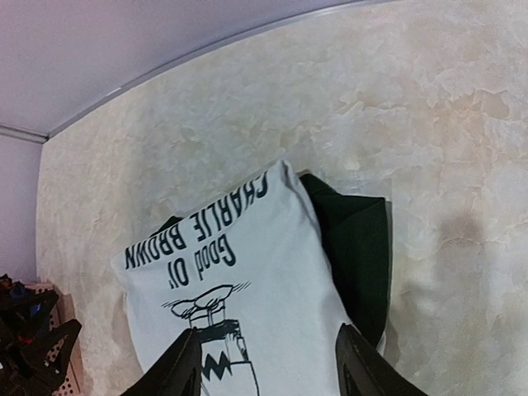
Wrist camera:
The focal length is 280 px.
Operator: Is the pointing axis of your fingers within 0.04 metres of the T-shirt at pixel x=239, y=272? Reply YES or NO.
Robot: NO
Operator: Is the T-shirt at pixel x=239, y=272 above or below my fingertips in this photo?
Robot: above
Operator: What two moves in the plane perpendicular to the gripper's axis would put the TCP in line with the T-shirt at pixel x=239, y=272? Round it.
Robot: left: 1 inch, down: 3 inches
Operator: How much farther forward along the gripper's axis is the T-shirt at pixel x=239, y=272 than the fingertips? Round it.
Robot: 5 inches
